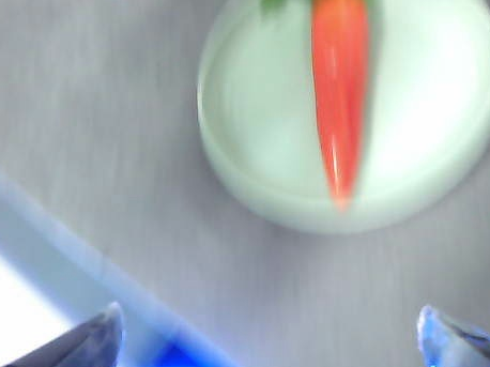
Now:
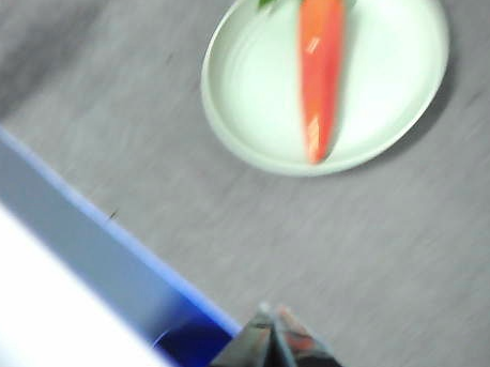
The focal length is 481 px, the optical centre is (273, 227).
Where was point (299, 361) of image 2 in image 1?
on the gripper
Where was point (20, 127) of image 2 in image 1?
out of view
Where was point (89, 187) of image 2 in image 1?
[76, 227]
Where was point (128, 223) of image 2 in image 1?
[123, 271]
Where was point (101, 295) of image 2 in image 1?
hidden
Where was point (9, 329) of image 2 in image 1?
out of view
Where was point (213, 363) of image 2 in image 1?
on the gripper
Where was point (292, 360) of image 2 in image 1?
on the gripper
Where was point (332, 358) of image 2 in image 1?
on the gripper
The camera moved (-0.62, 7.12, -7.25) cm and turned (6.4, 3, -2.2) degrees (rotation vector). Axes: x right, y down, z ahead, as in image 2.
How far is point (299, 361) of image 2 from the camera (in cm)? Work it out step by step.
In image 1: it moves with the camera, so can't triangulate
Estimated depth: about 9.9 cm
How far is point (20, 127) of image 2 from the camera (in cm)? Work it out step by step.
In image 1: out of view, so can't triangulate
Estimated depth: about 47.9 cm
